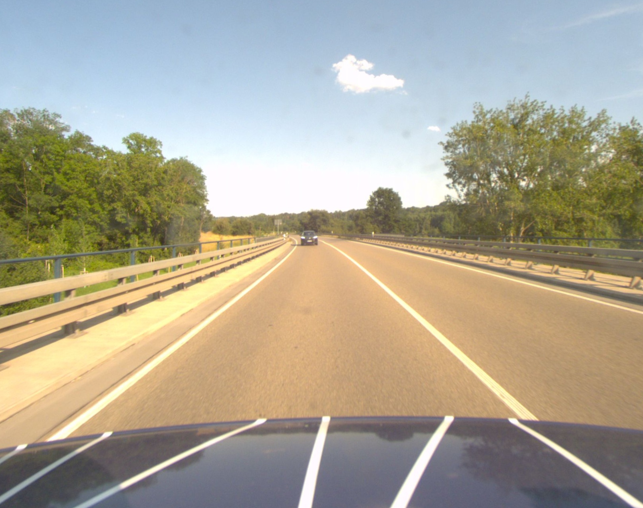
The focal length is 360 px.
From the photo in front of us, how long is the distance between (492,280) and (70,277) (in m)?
45.7

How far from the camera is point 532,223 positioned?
1619 inches

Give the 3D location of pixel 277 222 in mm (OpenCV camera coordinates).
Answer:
(-6026, -4359, 50053)

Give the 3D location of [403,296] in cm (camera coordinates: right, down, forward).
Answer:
(203, 102, 893)

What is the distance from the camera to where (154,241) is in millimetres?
52177

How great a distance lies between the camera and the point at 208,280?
1170 cm

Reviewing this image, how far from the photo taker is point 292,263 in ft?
61.1

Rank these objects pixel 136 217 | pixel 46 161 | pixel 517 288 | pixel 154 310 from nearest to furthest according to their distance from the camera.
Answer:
pixel 154 310 < pixel 517 288 < pixel 46 161 < pixel 136 217

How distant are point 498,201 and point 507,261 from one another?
30.1 m

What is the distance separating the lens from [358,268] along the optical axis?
15478 millimetres

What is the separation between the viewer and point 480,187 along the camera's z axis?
40036 mm

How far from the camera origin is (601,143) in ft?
122

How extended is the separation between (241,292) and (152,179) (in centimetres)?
4963

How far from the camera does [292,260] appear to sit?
2039cm

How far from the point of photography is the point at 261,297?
940cm

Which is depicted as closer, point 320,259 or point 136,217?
point 320,259

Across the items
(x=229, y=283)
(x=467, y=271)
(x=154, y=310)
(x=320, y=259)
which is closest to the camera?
(x=154, y=310)

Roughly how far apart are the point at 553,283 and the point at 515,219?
34.2 m

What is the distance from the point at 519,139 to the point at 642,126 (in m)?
32.7

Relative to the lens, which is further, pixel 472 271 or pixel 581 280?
pixel 472 271

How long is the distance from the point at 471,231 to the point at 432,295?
40.3 meters

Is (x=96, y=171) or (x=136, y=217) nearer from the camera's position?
(x=96, y=171)

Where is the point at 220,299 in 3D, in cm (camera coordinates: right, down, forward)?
(-257, 115, 938)
